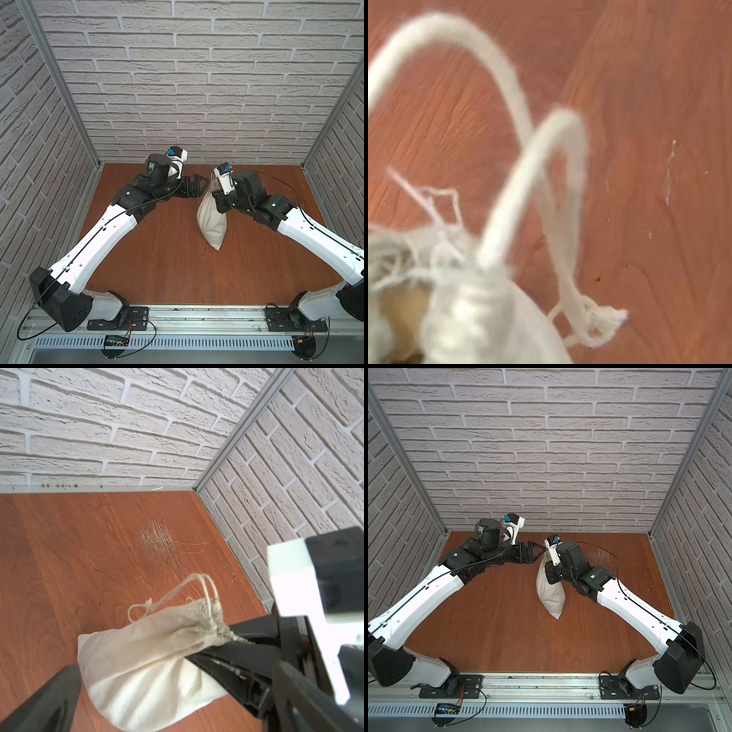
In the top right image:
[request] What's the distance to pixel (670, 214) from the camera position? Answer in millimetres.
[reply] 409 millimetres
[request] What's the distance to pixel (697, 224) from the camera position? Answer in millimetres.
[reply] 409 millimetres
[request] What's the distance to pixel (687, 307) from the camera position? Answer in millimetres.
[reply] 384 millimetres
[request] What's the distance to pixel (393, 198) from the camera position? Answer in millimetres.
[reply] 387 millimetres
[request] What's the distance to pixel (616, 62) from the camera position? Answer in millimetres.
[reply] 459 millimetres
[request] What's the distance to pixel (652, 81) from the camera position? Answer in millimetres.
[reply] 454 millimetres
